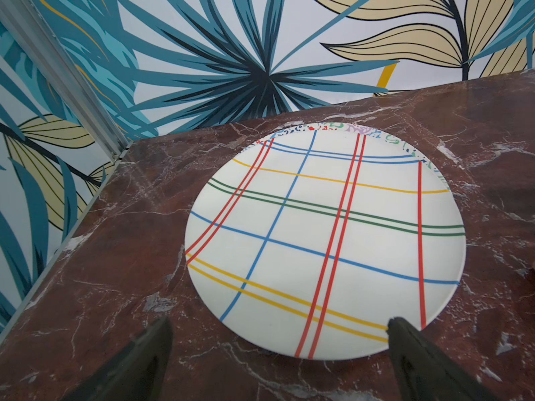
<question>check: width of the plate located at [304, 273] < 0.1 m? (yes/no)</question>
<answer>No.</answer>
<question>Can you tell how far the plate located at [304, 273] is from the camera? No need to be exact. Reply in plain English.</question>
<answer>The distance between the lens and the plate located at [304, 273] is 18 cm.</answer>
